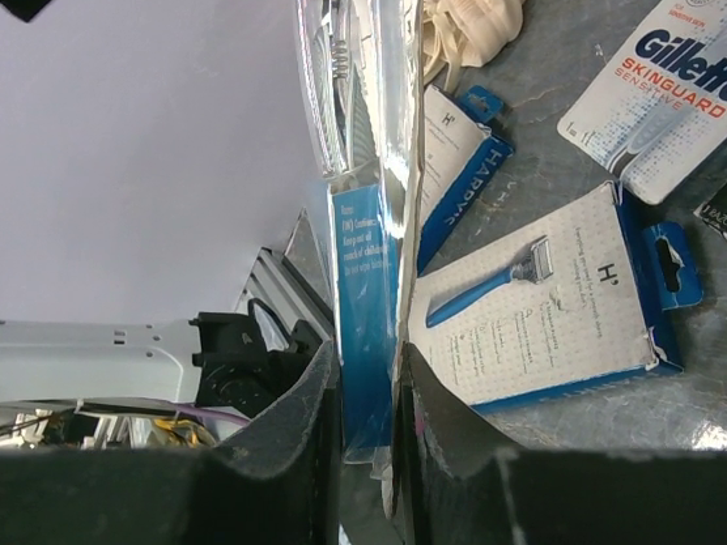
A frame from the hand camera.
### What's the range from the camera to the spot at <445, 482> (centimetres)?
Around 5.6 cm.

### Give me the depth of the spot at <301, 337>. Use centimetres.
Around 61.9 cm.

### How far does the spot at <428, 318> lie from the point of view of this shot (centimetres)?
Around 40.1 cm.

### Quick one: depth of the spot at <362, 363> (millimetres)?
Around 117 mm.

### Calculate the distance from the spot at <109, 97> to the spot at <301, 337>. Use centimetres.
Around 38.2 cm.

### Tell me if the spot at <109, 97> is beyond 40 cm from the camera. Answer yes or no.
Yes.

